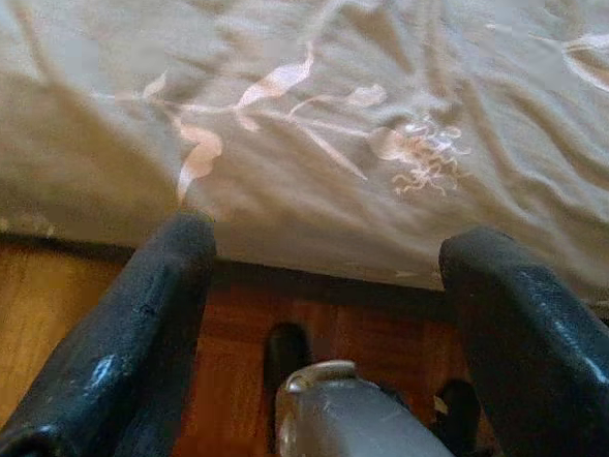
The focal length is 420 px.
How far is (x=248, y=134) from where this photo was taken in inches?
10.78

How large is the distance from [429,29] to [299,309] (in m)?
0.491

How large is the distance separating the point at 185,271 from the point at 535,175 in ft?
0.948

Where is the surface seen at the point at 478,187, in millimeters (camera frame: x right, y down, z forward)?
(120, -28, 288)

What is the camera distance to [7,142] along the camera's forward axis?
0.867 feet

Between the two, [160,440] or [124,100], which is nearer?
[160,440]

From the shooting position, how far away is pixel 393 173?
11.17 inches

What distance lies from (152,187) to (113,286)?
22.0 cm

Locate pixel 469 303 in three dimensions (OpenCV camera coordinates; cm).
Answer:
(3.5, 1.6, 9.0)

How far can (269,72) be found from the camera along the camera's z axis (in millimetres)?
281

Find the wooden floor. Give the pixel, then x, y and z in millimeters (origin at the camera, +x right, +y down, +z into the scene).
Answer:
(28,316), at (-444, 142, 659)

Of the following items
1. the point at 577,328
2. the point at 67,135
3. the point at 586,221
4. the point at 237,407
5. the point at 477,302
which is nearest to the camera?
the point at 577,328

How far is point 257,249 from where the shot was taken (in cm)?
32.0

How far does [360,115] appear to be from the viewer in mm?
283

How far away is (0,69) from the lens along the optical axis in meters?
0.260

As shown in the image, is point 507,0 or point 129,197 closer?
point 129,197

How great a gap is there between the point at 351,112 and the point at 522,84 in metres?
0.133

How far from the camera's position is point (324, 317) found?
0.694 m

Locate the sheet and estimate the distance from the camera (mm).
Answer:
[359, 98], 285 mm
